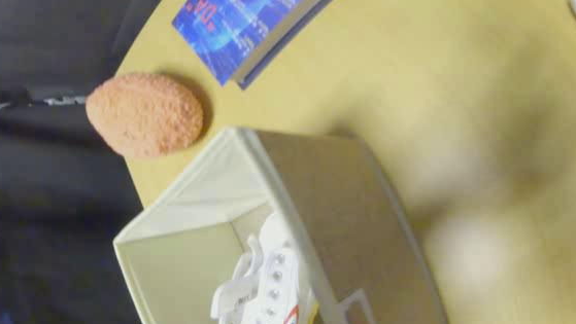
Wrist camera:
Is the spot at pixel <17, 122> further away from the camera than the spot at pixel <426, 272>? Answer: Yep.
Camera distance of the spot at pixel <193, 237>? Give it in millimetres. Leave out the unit. Answer: 333
What's farther from the viewpoint: the spot at pixel <241, 135> or the spot at pixel <102, 154>? Answer: spot at pixel <102, 154>
From where this photo was taken, how far away is the spot at pixel <399, 66>? Give it in millimetres. Leave out the unit. Answer: 300
Can you estimate how far the spot at pixel <102, 154> is from the spot at pixel <210, 128>? Give it in millimetres. Leave out the unit. Answer: 430
